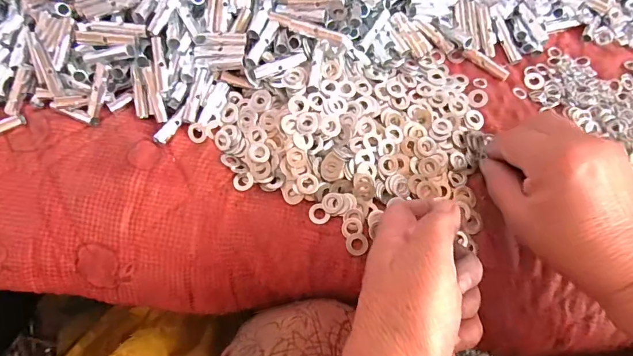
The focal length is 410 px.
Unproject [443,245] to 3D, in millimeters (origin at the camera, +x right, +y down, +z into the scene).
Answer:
(68, 36, 218)

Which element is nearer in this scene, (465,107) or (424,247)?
(424,247)

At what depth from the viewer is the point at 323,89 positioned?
317 millimetres

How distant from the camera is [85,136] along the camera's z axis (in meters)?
0.322

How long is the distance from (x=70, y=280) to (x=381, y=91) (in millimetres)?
280

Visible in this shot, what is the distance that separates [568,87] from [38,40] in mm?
437

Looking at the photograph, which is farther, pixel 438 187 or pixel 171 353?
pixel 171 353

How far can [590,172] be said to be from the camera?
9.03 inches

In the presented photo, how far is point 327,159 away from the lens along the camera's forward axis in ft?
1.013

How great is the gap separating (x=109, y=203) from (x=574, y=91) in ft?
1.238

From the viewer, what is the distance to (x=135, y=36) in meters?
0.315

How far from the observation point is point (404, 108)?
1.093ft

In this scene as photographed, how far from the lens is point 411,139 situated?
321 mm

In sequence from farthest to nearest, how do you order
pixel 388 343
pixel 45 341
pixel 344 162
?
pixel 45 341
pixel 344 162
pixel 388 343

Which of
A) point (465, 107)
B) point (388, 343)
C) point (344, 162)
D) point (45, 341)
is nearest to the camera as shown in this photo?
point (388, 343)

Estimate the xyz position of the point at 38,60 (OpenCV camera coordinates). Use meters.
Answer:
(-0.220, -0.093, 0.324)

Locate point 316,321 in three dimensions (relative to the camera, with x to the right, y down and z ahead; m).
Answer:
(0.000, 0.092, 0.264)

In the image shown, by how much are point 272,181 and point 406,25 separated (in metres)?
0.181

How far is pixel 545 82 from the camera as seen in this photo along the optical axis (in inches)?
13.67

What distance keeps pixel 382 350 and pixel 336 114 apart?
0.587ft

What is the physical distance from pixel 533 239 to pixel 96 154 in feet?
1.030

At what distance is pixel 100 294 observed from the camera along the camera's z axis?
1.029 ft

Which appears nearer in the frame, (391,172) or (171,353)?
(391,172)
